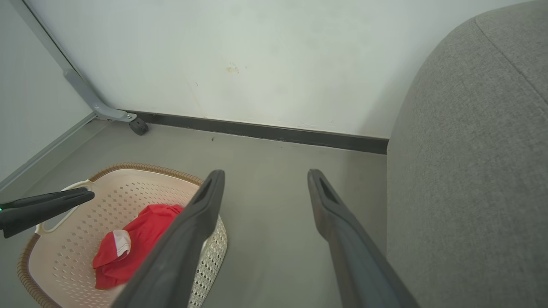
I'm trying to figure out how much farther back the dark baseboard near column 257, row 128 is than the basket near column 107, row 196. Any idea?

The depth of the dark baseboard near column 257, row 128 exceeds that of the basket near column 107, row 196 by 172 millimetres.

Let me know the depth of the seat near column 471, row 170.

The z-distance from the camera to the seat near column 471, row 170 is 130 millimetres.

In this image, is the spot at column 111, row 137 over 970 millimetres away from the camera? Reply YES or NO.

NO

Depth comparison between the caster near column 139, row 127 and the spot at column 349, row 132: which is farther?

From the camera's viewpoint, the farther of the caster near column 139, row 127 and the spot at column 349, row 132 is the caster near column 139, row 127.

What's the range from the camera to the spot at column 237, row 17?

In camera coordinates, the spot at column 237, row 17 has a depth of 387 millimetres.

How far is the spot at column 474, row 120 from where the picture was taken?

Relative to the camera, the spot at column 474, row 120 sits at a depth of 142 millimetres.

